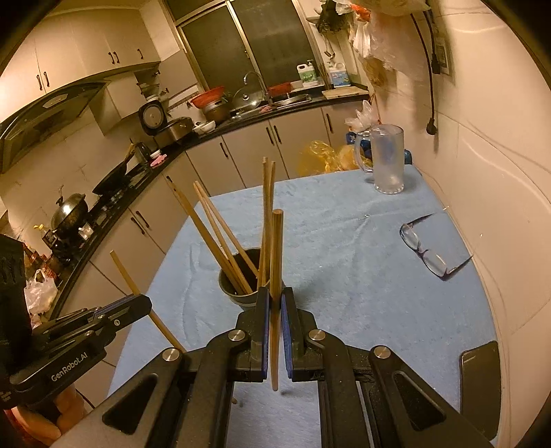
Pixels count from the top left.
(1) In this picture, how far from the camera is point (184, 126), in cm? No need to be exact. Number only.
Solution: 143
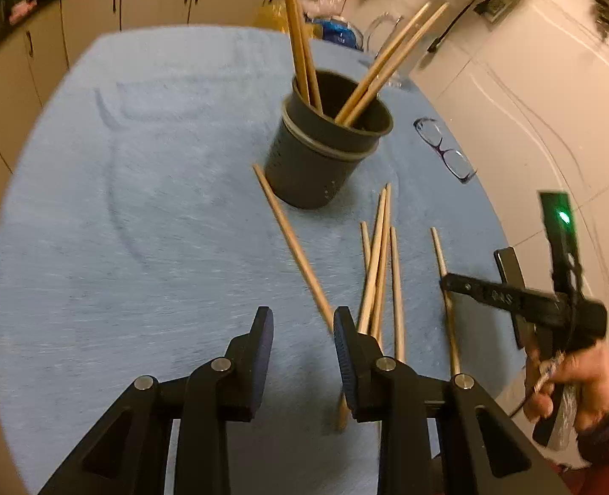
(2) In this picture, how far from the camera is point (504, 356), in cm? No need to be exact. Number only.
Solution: 26
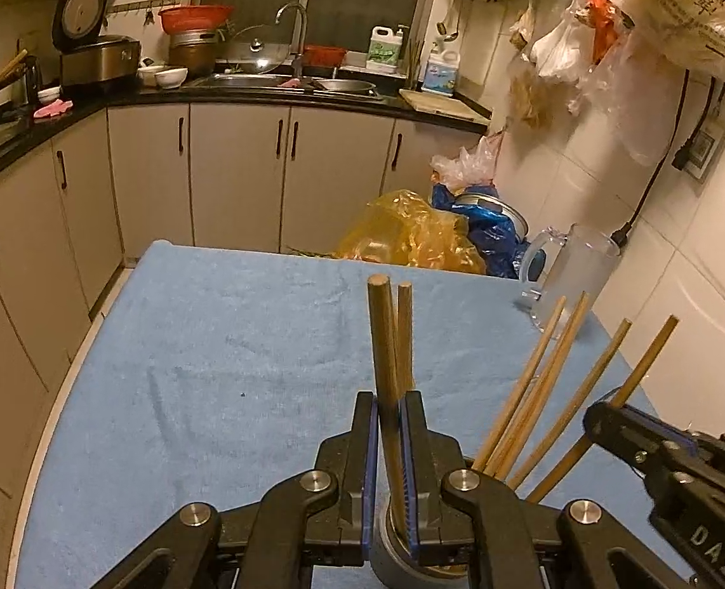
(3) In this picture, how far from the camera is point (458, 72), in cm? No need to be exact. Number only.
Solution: 149
